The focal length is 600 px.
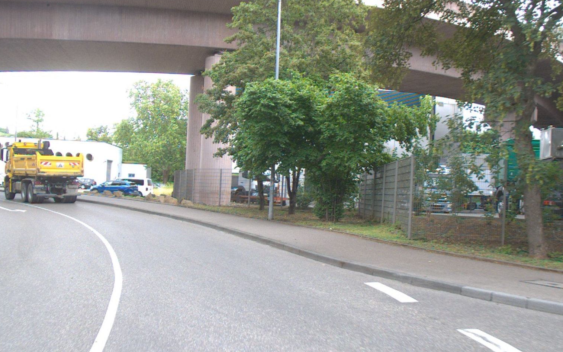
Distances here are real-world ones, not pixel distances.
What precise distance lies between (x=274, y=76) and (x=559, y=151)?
11123 millimetres

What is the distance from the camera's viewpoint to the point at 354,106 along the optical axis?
64.9 feet

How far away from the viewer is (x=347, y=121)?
20.6 metres

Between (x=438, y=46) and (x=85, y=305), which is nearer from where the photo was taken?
(x=85, y=305)

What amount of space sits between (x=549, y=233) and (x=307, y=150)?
8.76 meters

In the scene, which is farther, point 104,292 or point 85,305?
point 104,292

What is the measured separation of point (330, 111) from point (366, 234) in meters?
5.09

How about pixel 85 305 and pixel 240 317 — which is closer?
pixel 240 317

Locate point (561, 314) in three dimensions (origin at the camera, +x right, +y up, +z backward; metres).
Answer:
(3.39, -1.60, -7.26)

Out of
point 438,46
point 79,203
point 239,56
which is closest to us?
point 438,46

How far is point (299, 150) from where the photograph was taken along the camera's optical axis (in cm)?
2203

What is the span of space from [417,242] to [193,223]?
31.5 ft

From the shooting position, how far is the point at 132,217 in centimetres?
2513

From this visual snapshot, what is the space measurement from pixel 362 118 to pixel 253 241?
6384mm

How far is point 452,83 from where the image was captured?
49.2m

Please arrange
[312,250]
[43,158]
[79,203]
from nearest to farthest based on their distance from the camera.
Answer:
[312,250] → [43,158] → [79,203]

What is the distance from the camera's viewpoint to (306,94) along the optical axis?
20884 mm

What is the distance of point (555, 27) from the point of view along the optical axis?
10.9 m

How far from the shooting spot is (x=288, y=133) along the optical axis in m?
21.8

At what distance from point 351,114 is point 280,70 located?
16.0ft

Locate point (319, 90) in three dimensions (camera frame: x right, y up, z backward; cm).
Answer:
(160, 342, -2530)

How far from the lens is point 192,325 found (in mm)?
6666

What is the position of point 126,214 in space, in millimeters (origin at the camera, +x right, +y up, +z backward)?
(-6956, -1657, -26923)
